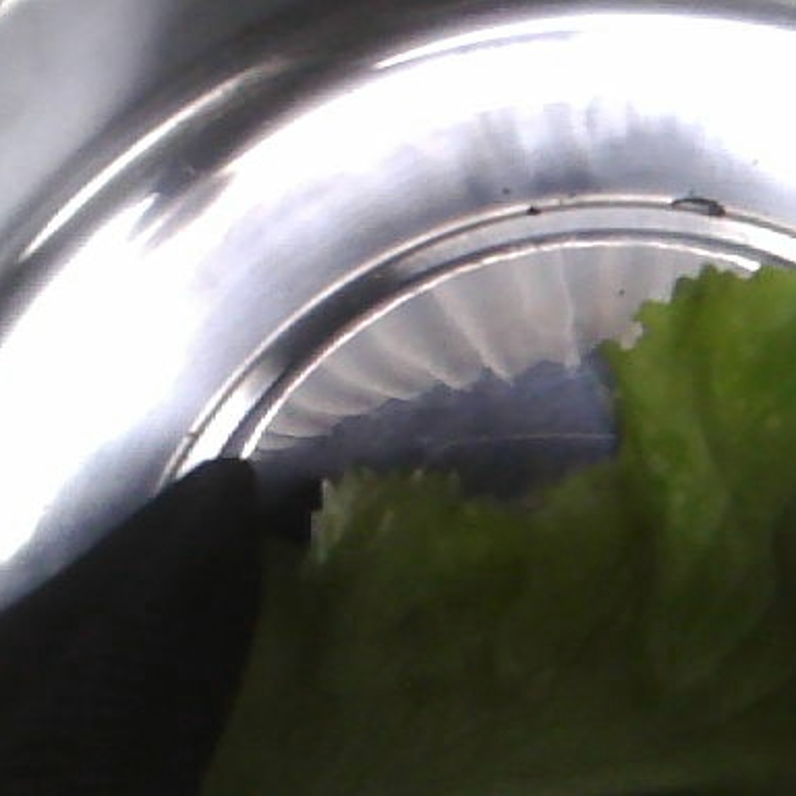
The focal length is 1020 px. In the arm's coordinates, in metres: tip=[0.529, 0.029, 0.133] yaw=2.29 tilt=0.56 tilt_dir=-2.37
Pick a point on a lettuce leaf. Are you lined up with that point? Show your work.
Lettuce leaf: pixel (743, 488)
Spot straight below the gripper: (555, 512)
Error right in the picture: about 0.021 m
Error up in the picture: about 0.003 m
Picture right, in the arm's axes = (cos(yaw), sin(yaw)) = (cos(2.29), sin(2.29)) = (-0.659, 0.752)
Picture up, in the arm's axes = (-sin(yaw), cos(yaw)) = (-0.752, -0.659)
Move = error right * picture right + error up * picture up = 0.021 * (-0.659, 0.752) + 0.003 * (-0.752, -0.659) = (-0.016, 0.014) m
Goal = tip + move = (0.529, 0.029) + (-0.016, 0.014) = (0.513, 0.043) m
Distance to move = sqrt((-0.016)^2 + 0.014^2) = 0.021 m
Lined up (within 0.02 m)? 0.021 >= 0.02, so no
